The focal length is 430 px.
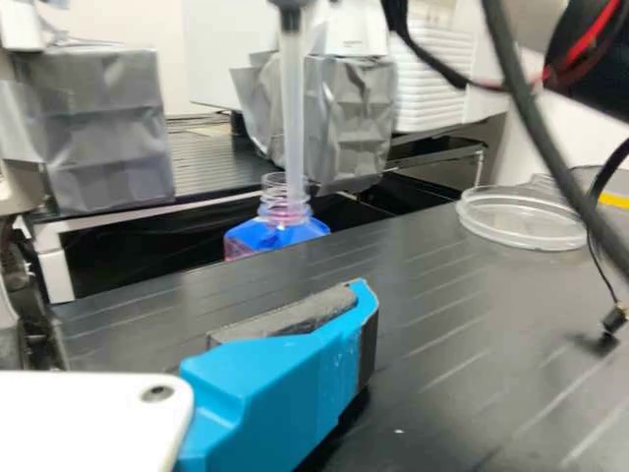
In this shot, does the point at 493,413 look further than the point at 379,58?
No

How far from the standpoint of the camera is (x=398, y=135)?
0.50 m

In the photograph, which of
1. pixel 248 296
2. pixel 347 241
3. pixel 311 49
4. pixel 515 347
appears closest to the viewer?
pixel 515 347

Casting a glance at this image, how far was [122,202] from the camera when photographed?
0.34 meters

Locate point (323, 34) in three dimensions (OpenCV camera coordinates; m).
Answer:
(0.009, -0.206, 0.441)

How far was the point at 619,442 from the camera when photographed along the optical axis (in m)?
0.14

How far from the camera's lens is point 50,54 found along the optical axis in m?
0.29

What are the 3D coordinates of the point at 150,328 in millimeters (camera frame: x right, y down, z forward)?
(-74, 42, 196)

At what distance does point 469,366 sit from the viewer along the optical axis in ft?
0.58

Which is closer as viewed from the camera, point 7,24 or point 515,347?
point 515,347

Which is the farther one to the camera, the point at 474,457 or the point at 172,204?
the point at 172,204

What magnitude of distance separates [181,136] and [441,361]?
606 millimetres

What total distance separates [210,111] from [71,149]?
2.225 feet

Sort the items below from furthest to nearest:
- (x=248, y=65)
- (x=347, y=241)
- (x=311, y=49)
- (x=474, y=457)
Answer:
(x=248, y=65) > (x=311, y=49) > (x=347, y=241) > (x=474, y=457)

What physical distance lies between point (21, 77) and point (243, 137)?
0.41 metres

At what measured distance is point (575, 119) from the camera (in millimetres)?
650

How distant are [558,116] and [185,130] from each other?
23.51 inches

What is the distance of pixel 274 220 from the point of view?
319 mm

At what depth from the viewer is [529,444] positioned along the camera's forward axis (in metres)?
0.14

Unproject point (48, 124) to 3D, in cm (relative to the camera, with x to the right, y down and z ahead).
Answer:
(-18.2, -7.7, 29.7)

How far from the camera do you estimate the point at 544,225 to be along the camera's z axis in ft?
1.06

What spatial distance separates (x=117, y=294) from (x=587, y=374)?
0.22 meters

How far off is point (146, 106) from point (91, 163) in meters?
0.06
